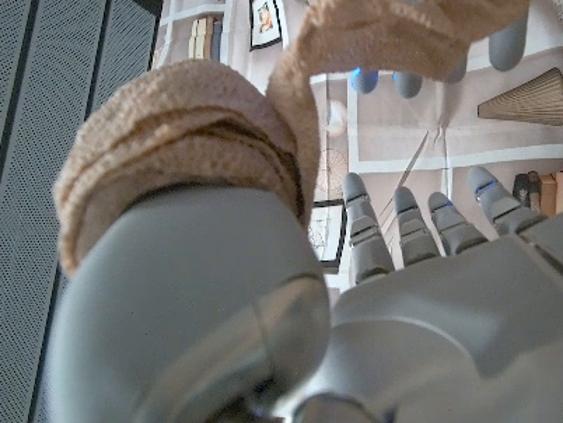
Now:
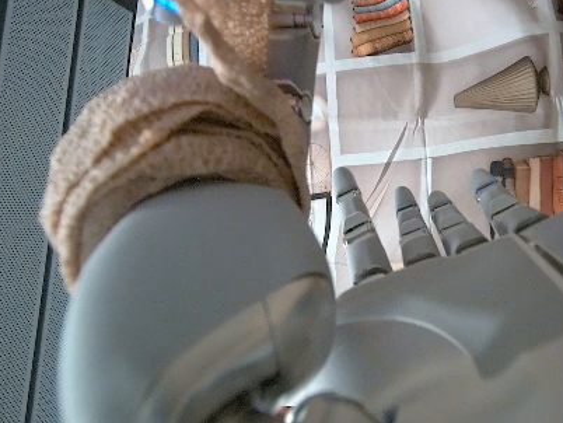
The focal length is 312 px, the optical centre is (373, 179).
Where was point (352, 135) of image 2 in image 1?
[370, 141]
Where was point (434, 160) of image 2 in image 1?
[455, 170]
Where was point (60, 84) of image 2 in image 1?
[83, 82]
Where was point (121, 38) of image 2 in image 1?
[143, 41]
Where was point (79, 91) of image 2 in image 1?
[100, 92]
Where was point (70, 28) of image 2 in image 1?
[96, 31]
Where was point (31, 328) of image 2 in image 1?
[41, 321]
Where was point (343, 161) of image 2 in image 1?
[361, 168]
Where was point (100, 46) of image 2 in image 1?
[123, 47]
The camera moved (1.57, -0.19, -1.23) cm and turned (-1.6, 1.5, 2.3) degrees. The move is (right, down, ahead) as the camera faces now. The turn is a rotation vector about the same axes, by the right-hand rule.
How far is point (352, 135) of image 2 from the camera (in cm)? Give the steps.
In image 1: (370, 141)
Lens distortion: small
With the camera's turn undone = (370, 141) rotated by (1.6, -1.5, -2.3) degrees = (360, 132)
Disparity in x = 360 - 352 = 8 px, too small to triangulate
Depth ≈ 53.6 cm
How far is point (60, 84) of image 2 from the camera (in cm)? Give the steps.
In image 1: (83, 82)
Lens distortion: small, but non-square pixels can throw off triangulation
Depth ≈ 111.8 cm
